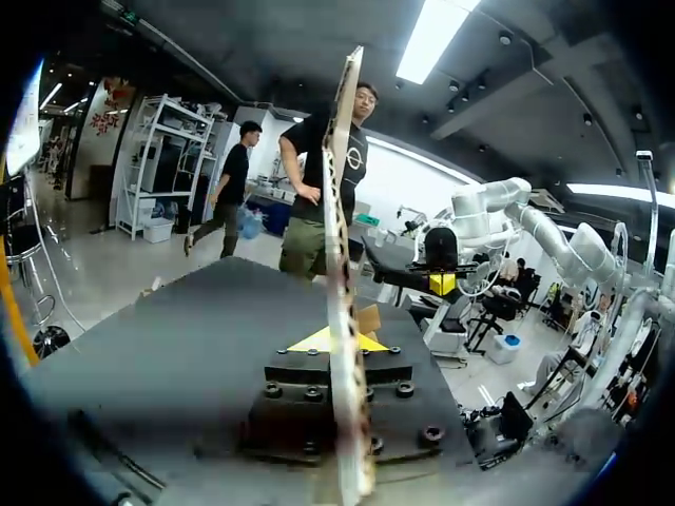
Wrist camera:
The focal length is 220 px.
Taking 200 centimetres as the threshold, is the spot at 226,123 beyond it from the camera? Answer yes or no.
yes
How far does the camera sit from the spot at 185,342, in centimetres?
29.0 centimetres
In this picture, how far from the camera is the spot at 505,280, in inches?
147.1 inches
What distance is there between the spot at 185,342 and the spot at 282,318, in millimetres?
233 millimetres
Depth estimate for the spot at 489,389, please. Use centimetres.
135.4 centimetres
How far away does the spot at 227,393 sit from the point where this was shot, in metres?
0.236 metres
